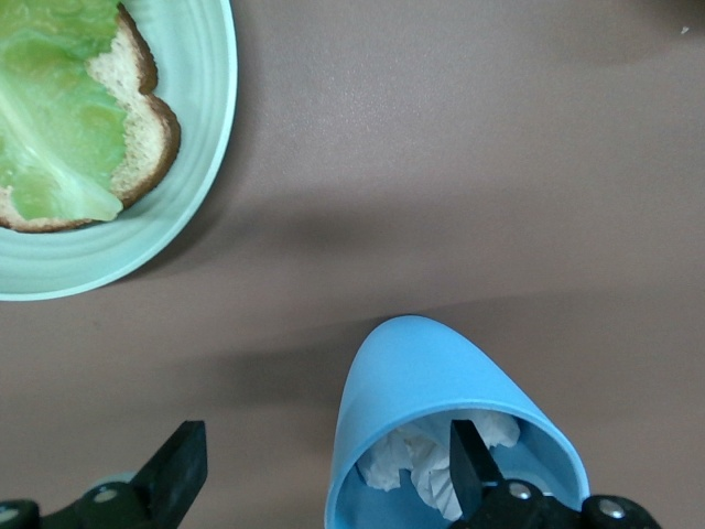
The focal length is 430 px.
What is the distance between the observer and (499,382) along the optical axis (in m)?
0.144

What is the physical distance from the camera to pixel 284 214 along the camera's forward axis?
204 mm

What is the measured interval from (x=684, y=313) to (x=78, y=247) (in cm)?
30.4

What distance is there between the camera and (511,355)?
0.738 feet

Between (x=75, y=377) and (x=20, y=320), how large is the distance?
0.039m

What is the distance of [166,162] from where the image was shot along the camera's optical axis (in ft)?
0.601

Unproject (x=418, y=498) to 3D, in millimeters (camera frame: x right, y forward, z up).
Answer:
(26, 176, -95)

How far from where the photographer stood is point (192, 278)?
0.689 feet

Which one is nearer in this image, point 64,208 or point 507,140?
point 64,208

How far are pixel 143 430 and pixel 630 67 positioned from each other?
0.301 metres

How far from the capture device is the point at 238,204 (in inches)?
7.97

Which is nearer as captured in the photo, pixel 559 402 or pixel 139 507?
pixel 139 507

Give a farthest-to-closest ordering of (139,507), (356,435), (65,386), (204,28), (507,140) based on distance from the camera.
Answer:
(65,386), (507,140), (204,28), (356,435), (139,507)

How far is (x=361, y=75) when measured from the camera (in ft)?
0.627

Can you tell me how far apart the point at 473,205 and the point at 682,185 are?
0.104 metres

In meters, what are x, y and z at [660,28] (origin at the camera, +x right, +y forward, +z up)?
(0.137, 0.190, 0.108)

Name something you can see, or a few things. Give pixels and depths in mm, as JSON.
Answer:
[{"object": "green plate", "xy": [204, 166], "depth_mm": 176}]

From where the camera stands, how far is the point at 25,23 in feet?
0.509
